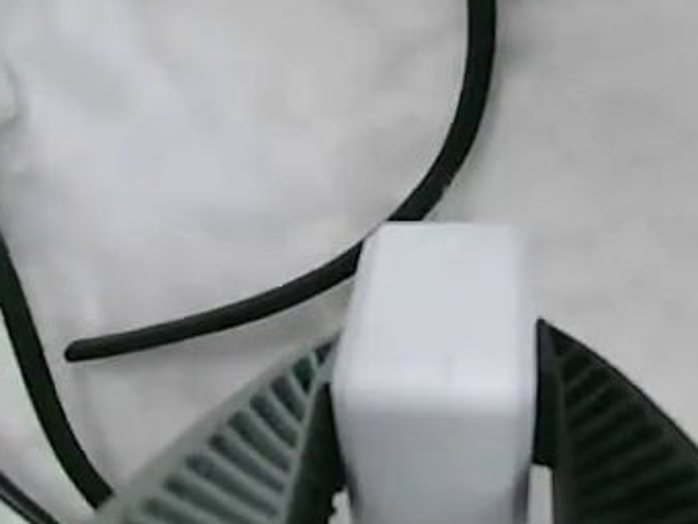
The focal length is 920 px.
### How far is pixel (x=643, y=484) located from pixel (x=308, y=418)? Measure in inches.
~1.5 inches

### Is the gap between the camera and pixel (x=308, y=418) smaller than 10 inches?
yep

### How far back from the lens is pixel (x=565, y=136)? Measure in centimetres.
~14.1 centimetres

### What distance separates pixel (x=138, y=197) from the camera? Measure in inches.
~6.9 inches

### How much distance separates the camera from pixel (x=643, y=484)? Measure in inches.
~3.8 inches

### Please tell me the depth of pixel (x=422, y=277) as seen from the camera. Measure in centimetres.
~11.7 centimetres

